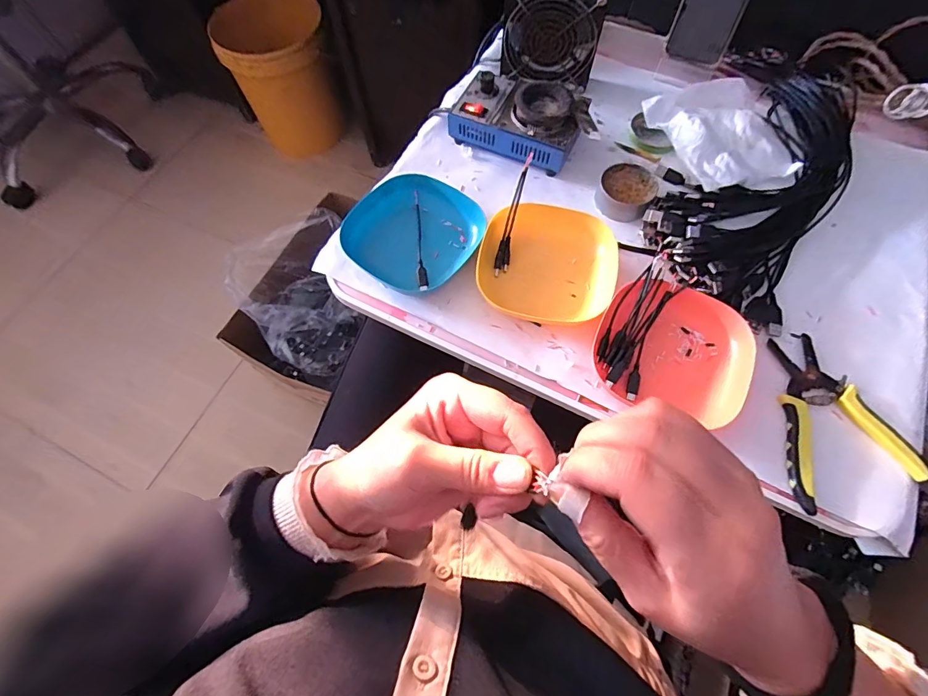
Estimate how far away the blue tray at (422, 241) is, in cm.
47.8
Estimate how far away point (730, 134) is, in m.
0.51
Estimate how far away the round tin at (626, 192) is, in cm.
50.3
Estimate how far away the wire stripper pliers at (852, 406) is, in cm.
39.5
